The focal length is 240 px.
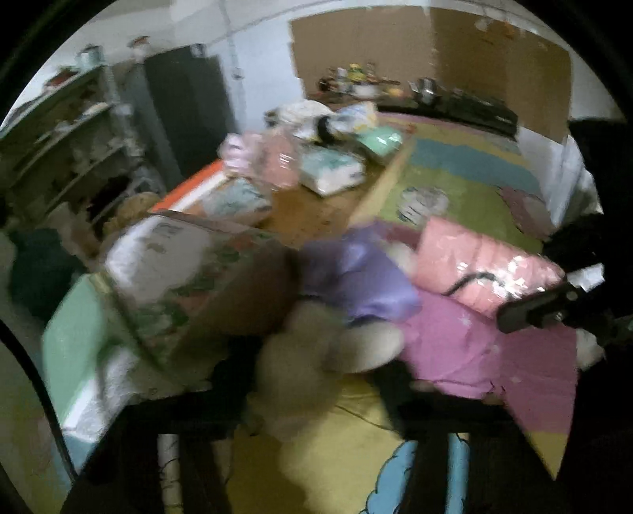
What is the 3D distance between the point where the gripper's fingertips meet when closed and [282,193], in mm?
167

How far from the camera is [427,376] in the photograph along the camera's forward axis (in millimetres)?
106

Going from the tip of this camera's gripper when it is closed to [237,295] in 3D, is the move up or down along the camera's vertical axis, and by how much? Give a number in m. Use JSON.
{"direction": "up", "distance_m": 0.027}

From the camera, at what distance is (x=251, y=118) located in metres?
1.690

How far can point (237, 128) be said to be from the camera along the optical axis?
1.832 metres

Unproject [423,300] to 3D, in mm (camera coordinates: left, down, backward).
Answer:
(-65, 15, -134)

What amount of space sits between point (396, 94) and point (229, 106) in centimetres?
143.7

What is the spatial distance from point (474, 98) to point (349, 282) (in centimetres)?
112.6

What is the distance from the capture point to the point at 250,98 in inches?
60.31

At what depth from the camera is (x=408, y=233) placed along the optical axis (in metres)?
0.174

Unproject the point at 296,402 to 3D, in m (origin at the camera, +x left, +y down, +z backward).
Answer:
(0.007, 0.048, -0.084)

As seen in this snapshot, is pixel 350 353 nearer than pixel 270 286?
Yes

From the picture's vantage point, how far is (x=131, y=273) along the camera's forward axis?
4.27 inches

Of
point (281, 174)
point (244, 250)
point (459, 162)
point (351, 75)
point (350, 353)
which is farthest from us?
point (351, 75)

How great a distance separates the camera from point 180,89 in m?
1.150

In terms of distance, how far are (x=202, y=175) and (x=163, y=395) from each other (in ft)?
0.862

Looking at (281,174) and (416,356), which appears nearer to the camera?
(416,356)

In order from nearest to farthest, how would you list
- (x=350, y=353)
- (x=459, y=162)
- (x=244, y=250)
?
(x=350, y=353) < (x=244, y=250) < (x=459, y=162)

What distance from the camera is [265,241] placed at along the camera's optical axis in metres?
0.110

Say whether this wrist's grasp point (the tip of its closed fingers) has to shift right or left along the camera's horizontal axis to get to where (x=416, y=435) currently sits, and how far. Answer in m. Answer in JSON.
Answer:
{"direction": "right", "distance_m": 0.031}

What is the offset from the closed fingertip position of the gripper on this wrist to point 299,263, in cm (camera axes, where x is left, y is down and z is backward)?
(0.7, -4.0, 1.6)

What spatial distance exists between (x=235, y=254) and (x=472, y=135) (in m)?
0.493

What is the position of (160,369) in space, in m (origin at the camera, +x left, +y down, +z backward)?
(0.066, 0.041, -0.084)

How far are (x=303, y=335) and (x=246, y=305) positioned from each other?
29mm

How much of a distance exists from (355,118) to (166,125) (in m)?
1.704

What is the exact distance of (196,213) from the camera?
0.819ft
